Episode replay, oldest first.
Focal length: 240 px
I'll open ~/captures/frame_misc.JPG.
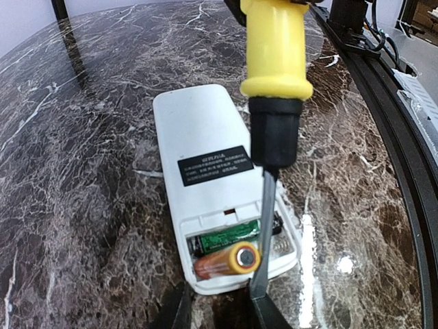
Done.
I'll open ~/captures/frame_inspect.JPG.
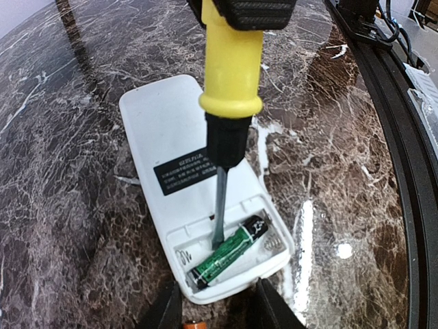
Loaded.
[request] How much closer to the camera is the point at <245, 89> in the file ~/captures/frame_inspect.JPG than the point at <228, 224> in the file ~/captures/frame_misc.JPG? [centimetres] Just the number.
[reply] 4.3
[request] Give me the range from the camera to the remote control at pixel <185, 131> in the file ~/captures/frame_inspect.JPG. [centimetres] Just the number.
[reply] 12.4
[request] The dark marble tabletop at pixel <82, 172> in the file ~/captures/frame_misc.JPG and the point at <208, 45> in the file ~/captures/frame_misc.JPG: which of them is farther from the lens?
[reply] point at <208, 45> in the file ~/captures/frame_misc.JPG
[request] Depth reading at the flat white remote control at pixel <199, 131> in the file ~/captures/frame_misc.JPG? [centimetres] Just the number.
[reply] 13.6
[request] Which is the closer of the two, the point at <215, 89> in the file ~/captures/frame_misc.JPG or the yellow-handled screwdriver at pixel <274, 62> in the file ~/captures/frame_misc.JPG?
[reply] yellow-handled screwdriver at pixel <274, 62> in the file ~/captures/frame_misc.JPG
